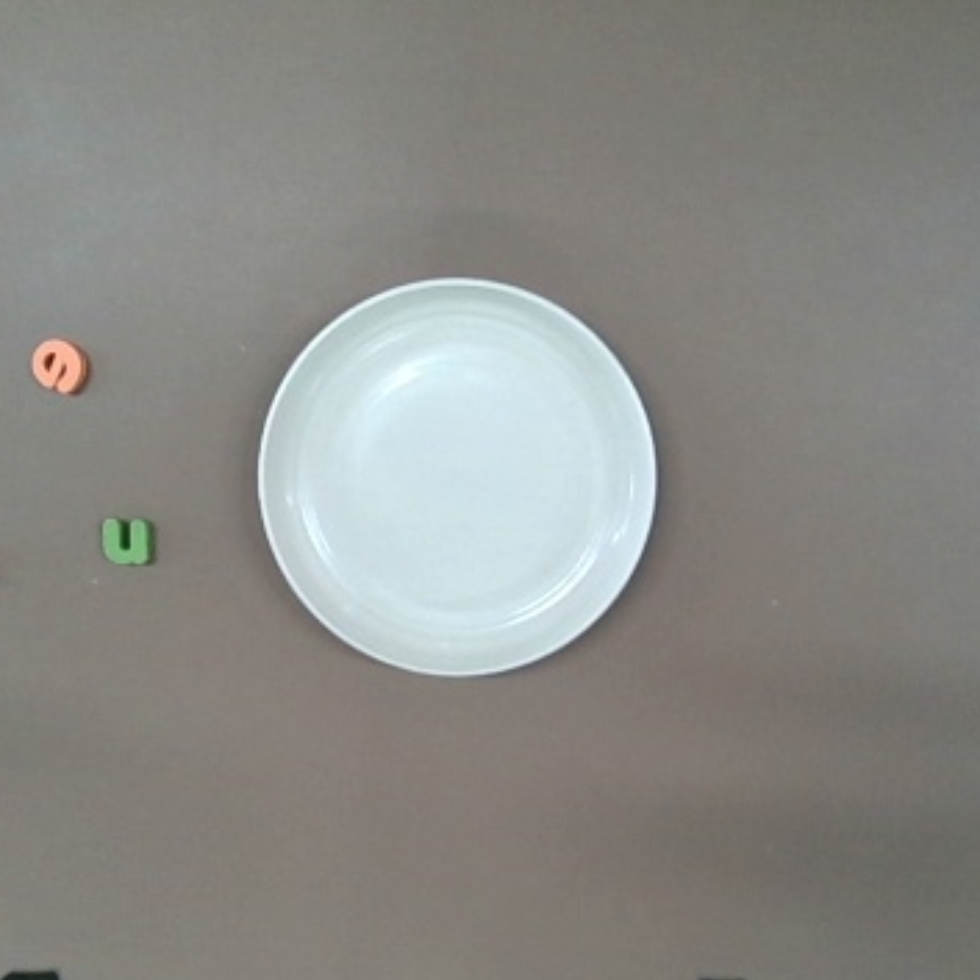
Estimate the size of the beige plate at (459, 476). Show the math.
Real size ≈ 20.0 cm
Edge pixels: (259, 477), (659, 477)
Size in the image = 659 - 259 = 400 px
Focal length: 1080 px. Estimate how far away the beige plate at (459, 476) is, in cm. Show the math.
Distance from the camera = focal length × real size / size in the image = 1080 × 20.0 / 400 = 54.0 cm
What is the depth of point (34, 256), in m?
0.548
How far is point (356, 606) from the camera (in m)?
0.567
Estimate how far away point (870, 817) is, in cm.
58.9
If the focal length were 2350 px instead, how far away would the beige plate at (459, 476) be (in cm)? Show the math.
Distance from the camera = focal length × real size / size in the image = 2350 × 20.0 / 400 = 117.5 cm
